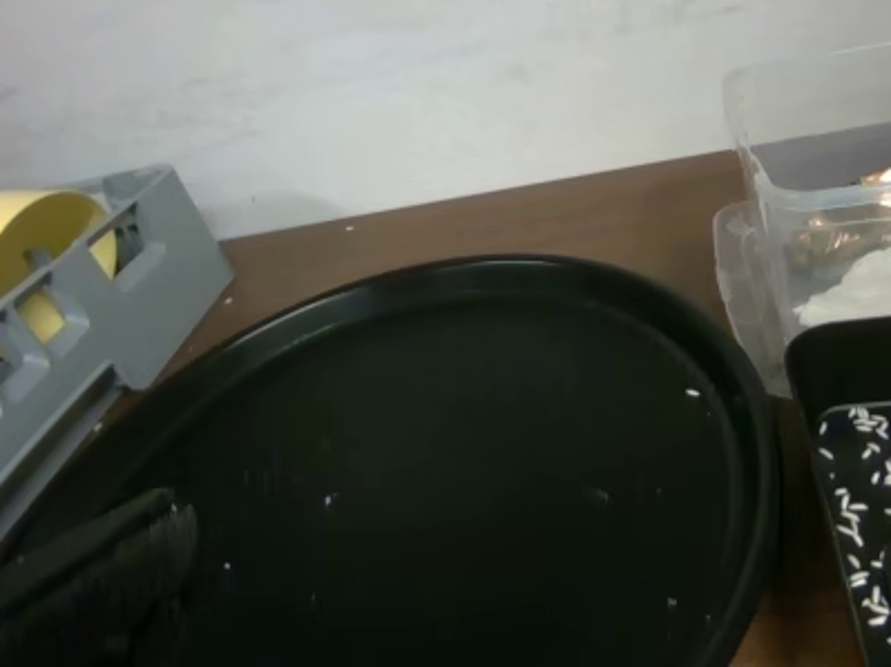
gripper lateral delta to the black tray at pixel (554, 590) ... right: 6 mm
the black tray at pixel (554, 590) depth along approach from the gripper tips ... 129 mm
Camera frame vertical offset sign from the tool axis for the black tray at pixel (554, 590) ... down
